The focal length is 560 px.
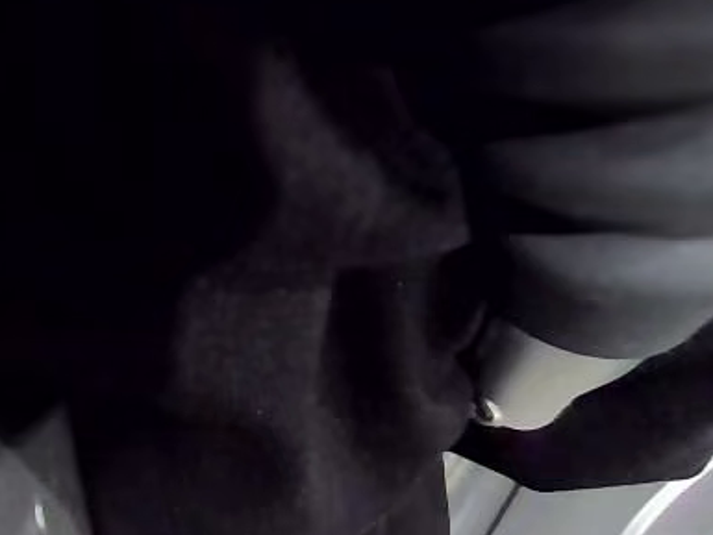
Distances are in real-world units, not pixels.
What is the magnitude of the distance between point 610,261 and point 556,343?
0.016 m

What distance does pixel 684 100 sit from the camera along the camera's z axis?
54 mm

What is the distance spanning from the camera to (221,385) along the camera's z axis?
0.210ft

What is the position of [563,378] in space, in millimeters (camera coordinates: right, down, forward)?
(29, 16, 84)

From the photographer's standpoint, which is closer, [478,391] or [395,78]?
[395,78]

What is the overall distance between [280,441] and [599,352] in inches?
1.66

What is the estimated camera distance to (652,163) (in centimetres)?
5.7

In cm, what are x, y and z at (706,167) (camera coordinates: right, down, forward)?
(3.1, -0.9, 5.7)

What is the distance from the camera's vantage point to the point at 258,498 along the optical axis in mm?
68

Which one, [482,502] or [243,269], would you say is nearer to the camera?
[243,269]

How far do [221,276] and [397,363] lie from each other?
0.085ft

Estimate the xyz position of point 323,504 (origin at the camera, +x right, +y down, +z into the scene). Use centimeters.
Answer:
(-0.4, 3.1, 7.1)

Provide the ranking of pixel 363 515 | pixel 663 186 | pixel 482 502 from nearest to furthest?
1. pixel 663 186
2. pixel 363 515
3. pixel 482 502

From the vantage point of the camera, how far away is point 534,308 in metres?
0.074

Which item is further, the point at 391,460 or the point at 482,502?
the point at 482,502

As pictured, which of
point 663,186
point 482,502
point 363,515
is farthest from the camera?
point 482,502

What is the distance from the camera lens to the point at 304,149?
6.3cm

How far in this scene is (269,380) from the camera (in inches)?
2.56

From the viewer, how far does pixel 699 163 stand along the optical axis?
0.057 meters

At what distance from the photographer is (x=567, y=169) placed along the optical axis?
0.060 meters

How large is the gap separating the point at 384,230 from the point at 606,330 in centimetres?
2.9

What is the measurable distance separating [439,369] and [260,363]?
0.092 feet
